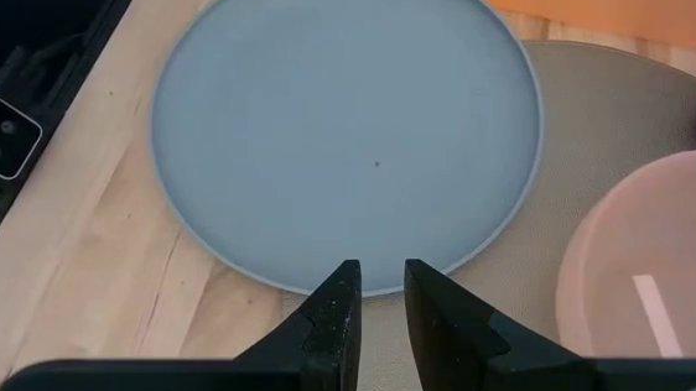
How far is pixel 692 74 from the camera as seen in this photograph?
0.993ft

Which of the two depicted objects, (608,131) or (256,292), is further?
(608,131)

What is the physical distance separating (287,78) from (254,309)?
0.164 metres

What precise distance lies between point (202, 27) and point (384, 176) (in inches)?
7.08

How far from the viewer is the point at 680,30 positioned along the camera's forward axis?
0.974 ft

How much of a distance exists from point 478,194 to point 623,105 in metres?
0.138

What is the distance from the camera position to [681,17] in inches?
11.33

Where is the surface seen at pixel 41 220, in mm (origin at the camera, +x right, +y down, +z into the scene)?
(-202, 17, 261)

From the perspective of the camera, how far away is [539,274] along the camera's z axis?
0.248 meters

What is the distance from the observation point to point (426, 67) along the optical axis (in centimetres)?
29.7

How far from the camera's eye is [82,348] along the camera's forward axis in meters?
0.234

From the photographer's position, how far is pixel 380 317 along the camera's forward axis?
238 mm

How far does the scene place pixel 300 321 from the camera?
0.069 meters

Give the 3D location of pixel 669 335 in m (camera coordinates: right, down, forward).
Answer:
(0.190, 0.083, 0.233)

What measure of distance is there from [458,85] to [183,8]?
22.9 cm

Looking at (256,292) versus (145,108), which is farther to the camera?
(145,108)

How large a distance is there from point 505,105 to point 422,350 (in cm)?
23.7

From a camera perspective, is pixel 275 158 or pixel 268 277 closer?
pixel 268 277

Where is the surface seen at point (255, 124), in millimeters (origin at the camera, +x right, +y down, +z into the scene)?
(-65, -50, 282)

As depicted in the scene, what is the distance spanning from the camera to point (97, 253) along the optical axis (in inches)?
10.00

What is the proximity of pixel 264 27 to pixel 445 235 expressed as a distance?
0.207 m
